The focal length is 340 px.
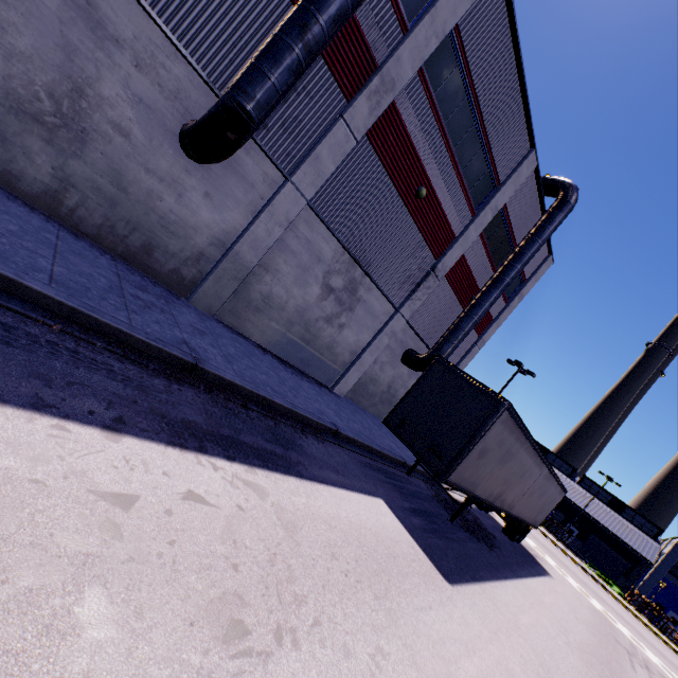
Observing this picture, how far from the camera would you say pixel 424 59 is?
1099 cm

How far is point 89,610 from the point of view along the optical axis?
2.25 meters

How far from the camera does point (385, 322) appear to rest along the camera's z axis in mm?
16203

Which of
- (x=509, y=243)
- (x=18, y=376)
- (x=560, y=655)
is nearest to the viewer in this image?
(x=18, y=376)

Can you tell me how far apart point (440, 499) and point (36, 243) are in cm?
1471

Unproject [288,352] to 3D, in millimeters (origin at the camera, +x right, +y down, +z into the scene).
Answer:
(-2053, 540, 13828)

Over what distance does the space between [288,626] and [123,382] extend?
367 centimetres

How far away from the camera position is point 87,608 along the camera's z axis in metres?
2.25

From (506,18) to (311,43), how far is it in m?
9.45

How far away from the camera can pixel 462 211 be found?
15.6m

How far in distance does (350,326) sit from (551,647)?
11504 millimetres

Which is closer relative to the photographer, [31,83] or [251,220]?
[31,83]

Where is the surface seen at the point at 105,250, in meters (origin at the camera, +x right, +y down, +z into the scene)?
(-6.09, -2.31, 8.84)

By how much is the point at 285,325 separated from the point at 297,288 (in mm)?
1539

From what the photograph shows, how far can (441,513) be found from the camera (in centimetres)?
1180

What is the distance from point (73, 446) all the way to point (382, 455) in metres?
10.5

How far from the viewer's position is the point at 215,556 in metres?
3.36

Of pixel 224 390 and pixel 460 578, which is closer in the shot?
pixel 224 390

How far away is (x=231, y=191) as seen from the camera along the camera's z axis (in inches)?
388

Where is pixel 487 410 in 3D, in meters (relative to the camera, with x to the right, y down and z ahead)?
(4.08, 1.96, 9.29)

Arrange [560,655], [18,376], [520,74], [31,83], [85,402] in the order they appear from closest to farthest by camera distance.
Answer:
[18,376] < [85,402] < [31,83] < [560,655] < [520,74]

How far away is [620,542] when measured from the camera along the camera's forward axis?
48219 mm

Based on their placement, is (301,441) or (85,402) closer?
(85,402)
